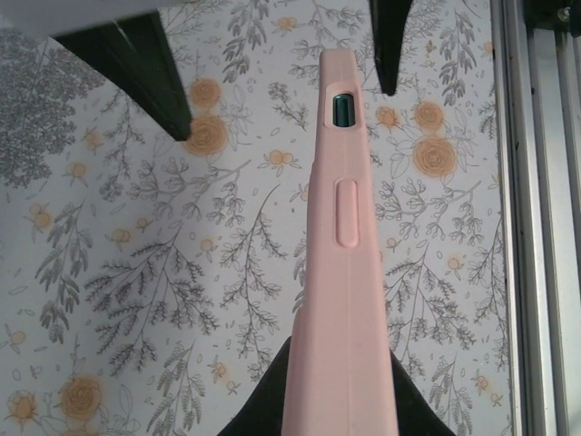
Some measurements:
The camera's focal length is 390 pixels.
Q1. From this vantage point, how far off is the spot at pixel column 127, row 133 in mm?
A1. ~346 mm.

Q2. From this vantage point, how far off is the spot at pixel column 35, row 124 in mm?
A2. ~348 mm.

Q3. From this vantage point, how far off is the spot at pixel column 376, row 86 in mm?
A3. ~358 mm.

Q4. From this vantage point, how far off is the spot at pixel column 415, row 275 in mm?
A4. ~315 mm.

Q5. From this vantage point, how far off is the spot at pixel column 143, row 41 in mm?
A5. ~175 mm.

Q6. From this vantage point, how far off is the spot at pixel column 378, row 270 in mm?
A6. ~64 mm.

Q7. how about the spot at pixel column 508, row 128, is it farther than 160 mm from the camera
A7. Yes.

